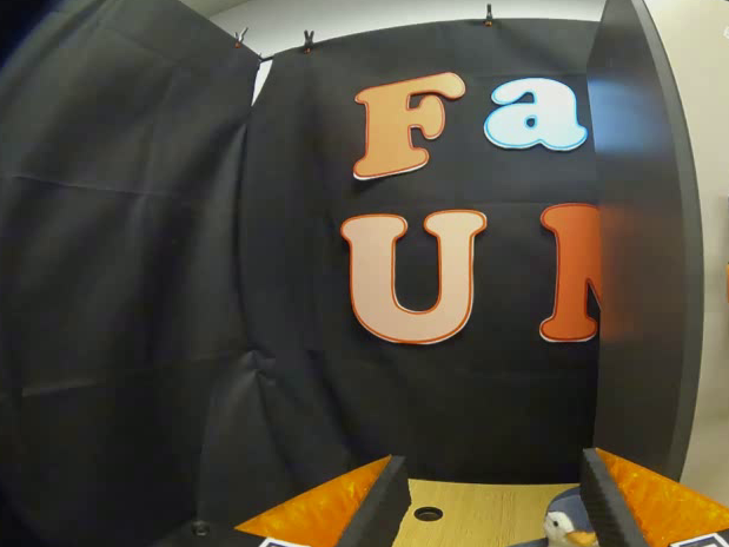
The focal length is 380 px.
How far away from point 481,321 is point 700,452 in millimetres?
522

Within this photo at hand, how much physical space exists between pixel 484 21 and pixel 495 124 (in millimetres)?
422

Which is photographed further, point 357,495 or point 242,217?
point 242,217

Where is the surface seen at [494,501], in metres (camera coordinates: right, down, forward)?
(0.218, 0.525, 0.588)

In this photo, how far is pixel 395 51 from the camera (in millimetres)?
868

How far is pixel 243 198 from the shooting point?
93.0 cm

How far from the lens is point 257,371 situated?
0.846 metres

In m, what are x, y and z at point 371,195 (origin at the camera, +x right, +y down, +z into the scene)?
(0.009, -0.199, 0.833)

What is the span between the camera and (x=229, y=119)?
2.970 feet

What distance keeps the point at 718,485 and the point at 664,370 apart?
159 mm

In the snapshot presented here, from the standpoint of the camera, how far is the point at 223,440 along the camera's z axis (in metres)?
0.719

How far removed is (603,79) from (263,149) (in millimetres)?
824

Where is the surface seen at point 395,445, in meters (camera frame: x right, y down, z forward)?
(0.044, 0.443, 0.777)

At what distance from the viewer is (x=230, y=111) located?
90.8 centimetres

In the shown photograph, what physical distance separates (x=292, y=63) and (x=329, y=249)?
2.303 feet

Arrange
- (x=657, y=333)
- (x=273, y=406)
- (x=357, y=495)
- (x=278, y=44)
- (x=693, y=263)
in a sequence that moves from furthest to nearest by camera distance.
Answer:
(x=278, y=44), (x=273, y=406), (x=657, y=333), (x=693, y=263), (x=357, y=495)

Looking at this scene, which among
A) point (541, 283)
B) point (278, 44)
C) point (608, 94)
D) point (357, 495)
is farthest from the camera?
point (278, 44)

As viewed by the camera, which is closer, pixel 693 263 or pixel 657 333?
pixel 693 263

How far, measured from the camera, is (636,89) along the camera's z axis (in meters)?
0.291

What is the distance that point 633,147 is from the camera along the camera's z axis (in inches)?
13.05

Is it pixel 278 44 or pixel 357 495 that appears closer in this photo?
pixel 357 495

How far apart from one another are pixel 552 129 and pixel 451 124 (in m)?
0.231

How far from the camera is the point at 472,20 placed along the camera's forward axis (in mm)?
796
